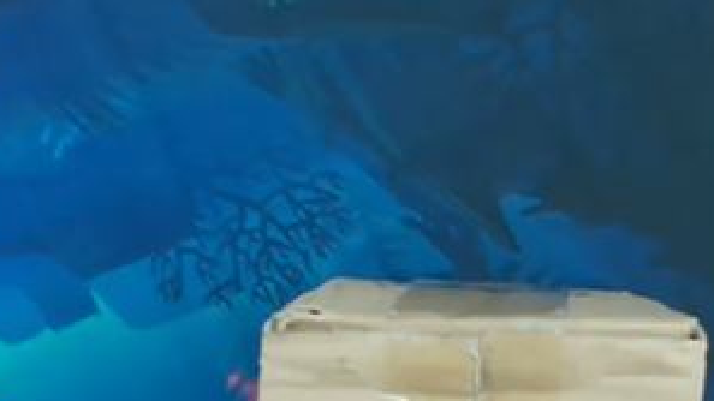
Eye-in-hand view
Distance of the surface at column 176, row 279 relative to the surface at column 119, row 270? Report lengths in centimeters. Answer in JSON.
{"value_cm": 2.2}
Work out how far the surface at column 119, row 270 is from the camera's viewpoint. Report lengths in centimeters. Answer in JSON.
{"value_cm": 41.9}
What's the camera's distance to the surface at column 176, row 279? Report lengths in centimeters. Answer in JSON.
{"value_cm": 41.7}
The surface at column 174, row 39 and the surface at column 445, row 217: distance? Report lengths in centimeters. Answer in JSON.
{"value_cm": 12.0}
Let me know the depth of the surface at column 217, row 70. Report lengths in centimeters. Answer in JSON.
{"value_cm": 41.7}
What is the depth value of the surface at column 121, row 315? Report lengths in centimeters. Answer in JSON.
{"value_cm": 41.9}
